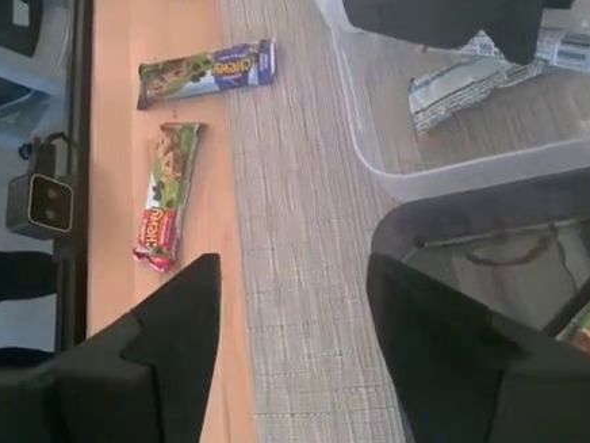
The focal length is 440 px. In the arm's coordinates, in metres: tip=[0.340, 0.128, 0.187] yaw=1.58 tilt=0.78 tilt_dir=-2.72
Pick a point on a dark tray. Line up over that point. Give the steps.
Dark tray: at (527, 207)
Spot straight below the gripper: (382, 321)
Gap right in the image ≈ 0.082 m
Gap up in the image ≈ 0.052 m
Image right, in the arm's axes = (cos(yaw), sin(yaw)) = (cos(1.58), sin(1.58)) = (-0.009, 1.000)
Image up, in the arm's axes = (-sin(yaw), cos(yaw)) = (-1.000, -0.009)
Move = gap right × image right + gap up × image up = 0.082 × (-0.009, 1.000) + 0.052 × (-1.000, -0.009) = (-0.053, 0.082) m
Goal = tip + move = (0.340, 0.128) + (-0.053, 0.082) = (0.287, 0.210) m
Distance to move = √((-0.053)² + 0.082²) = 0.098 m
Lined up already (within 0.02 m)? 0.098 ≥ 0.02, so no
